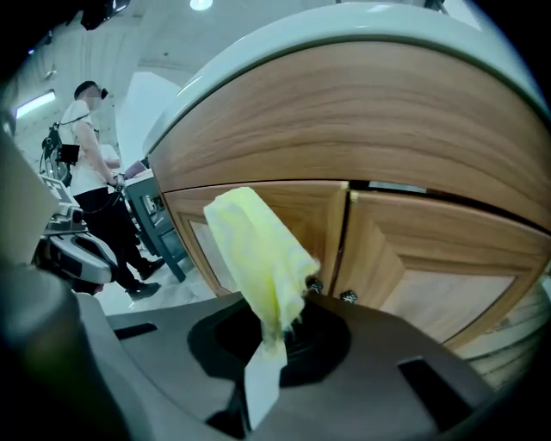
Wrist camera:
Where along the depth axis is the point at x=251, y=195, counting from the camera in centimetres? Leave out the unit. -> 9.6
Estimate the camera's range to the point at x=354, y=266. I need it in centimetres. Leave out the unit. -> 7.7
Is it more than 3 centimetres from the camera to the point at x=240, y=155? Return a boolean. -> true
Give the 3D distance separating the point at x=340, y=278 and the point at x=196, y=301. I need it in centimetres. Leave out the unit. -> 92.7
I wonder if the point at x=196, y=301 is further away from the camera than the point at x=257, y=216. Return a boolean. -> true
Camera distance of the point at x=331, y=183 in centimetres? Leave out the unit. -> 6.2
